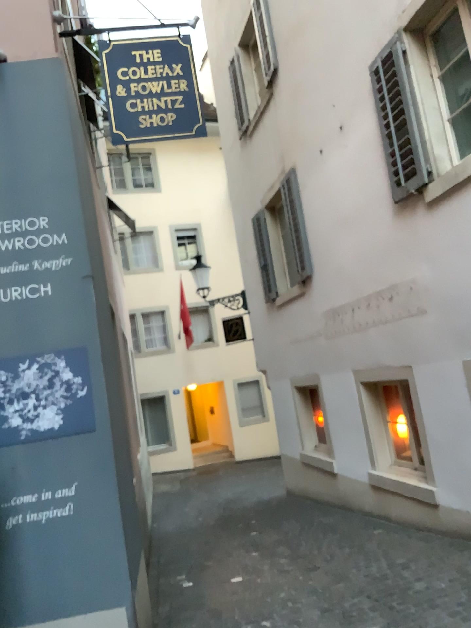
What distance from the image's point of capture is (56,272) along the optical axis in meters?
3.25

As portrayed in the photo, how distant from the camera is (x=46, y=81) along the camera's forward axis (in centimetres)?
345

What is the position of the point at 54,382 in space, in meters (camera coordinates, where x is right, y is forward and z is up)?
(-1.07, 3.12, -0.45)

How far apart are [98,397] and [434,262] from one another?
120 inches

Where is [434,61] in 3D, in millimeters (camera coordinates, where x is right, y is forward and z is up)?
(1696, 4473, 2087)

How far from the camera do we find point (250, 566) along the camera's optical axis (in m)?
4.89

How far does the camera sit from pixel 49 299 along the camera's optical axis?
10.6 ft

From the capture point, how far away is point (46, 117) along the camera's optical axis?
341 centimetres

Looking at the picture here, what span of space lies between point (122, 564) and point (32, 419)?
0.98 meters

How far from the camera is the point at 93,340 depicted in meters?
3.19

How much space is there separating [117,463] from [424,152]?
3522mm

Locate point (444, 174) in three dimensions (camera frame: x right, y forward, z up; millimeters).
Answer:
(1730, 4348, 1098)

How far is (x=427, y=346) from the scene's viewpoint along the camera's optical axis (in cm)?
481

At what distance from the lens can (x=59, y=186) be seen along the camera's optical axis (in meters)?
3.34

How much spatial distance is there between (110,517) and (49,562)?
0.40m

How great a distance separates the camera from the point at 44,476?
3039 mm

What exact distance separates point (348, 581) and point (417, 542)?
1.10 metres
